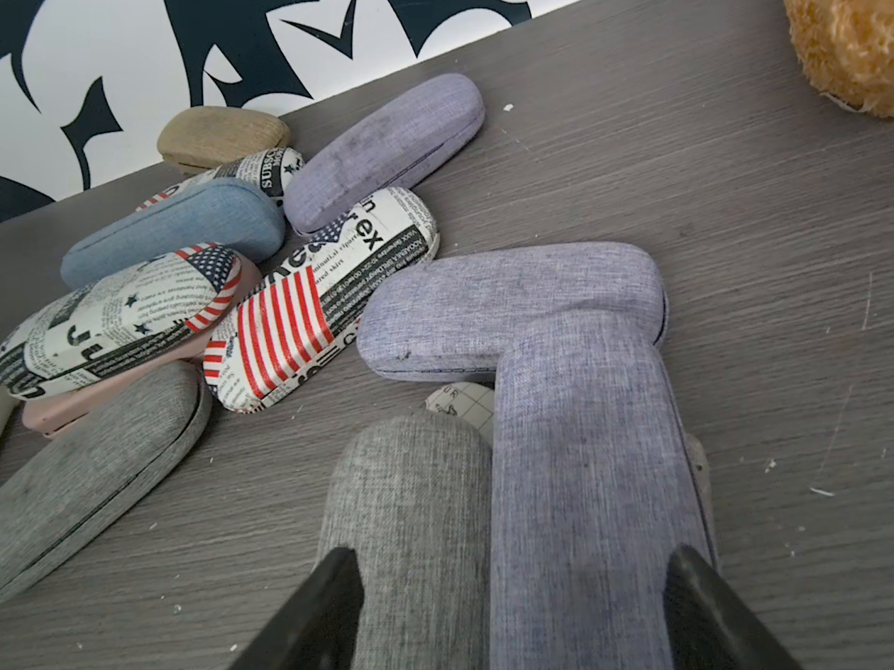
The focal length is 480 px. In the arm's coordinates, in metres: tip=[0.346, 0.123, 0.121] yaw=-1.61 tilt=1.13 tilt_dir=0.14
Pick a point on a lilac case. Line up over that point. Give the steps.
Lilac case: pixel (585, 455)
Where the gripper would land: (574, 592)
Gap right in the picture ≈ 0.005 m
Gap up in the picture ≈ 0.033 m
Picture right, in the arm's axes = (cos(yaw), sin(yaw)) = (cos(-1.61), sin(-1.61)) = (-0.039, -0.999)
Picture up, in the arm's axes = (-sin(yaw), cos(yaw)) = (0.999, -0.039)
Move = gap right × picture right + gap up × picture up = 0.005 × (-0.039, -0.999) + 0.033 × (0.999, -0.039) = (0.033, -0.006) m
Goal = tip + move = (0.346, 0.123) + (0.033, -0.006) = (0.379, 0.117) m
Distance to move = √(0.033² + (-0.006)²) = 0.034 m
Lined up before moving (within 0.02 m)? 0.034 ≥ 0.02, so no
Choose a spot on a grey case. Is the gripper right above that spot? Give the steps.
Grey case: pixel (409, 514)
Where the gripper would land: (574, 592)
Gap right in the picture ≈ -0.051 m
Gap up in the picture ≈ 0.021 m
Picture right, in the arm's axes = (cos(yaw), sin(yaw)) = (cos(-1.61), sin(-1.61)) = (-0.039, -0.999)
Picture up, in the arm's axes = (-sin(yaw), cos(yaw)) = (0.999, -0.039)
Move = gap right × picture right + gap up × picture up = -0.051 × (-0.039, -0.999) + 0.021 × (0.999, -0.039) = (0.023, 0.050) m
Goal = tip + move = (0.346, 0.123) + (0.023, 0.050) = (0.369, 0.173) m
Distance to move = √(0.023² + 0.050²) = 0.055 m
Lined up (within 0.02 m)? 0.055 ≥ 0.02, so no
